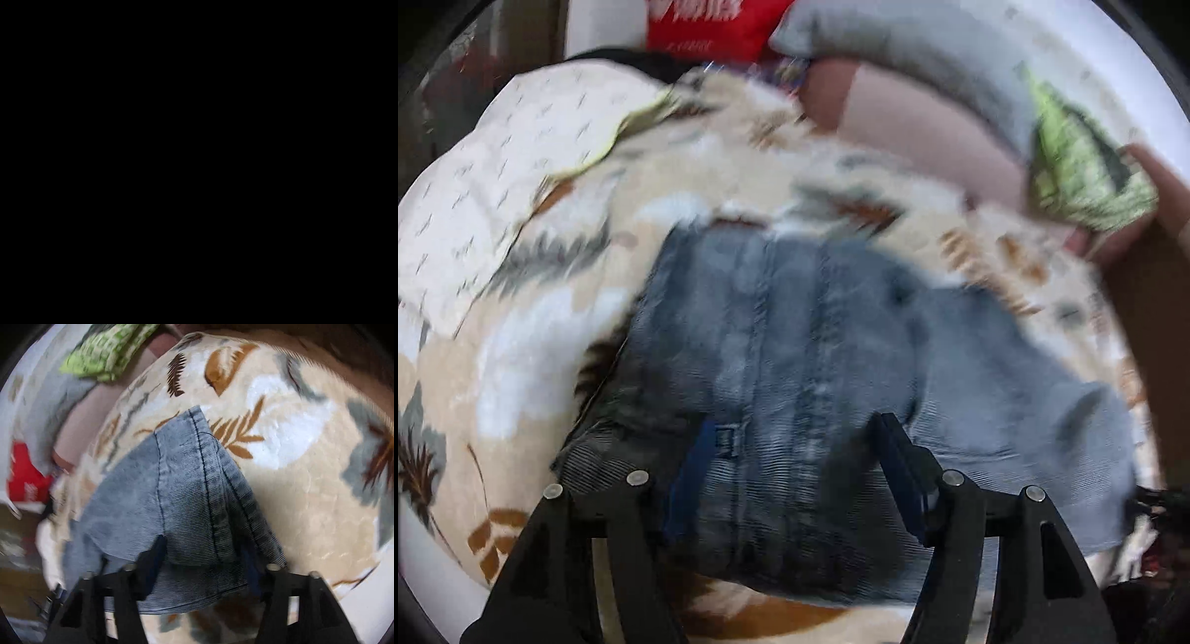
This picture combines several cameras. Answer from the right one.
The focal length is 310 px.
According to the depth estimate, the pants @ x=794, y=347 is 0.139 meters from the camera.
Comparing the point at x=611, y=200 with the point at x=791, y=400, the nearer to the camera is the point at x=791, y=400.
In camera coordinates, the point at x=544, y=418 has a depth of 0.115 meters.
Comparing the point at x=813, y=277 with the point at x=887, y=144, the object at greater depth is the point at x=887, y=144.
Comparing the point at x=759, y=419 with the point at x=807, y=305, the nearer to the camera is the point at x=759, y=419.
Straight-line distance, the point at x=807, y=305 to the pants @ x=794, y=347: 0.025 meters.
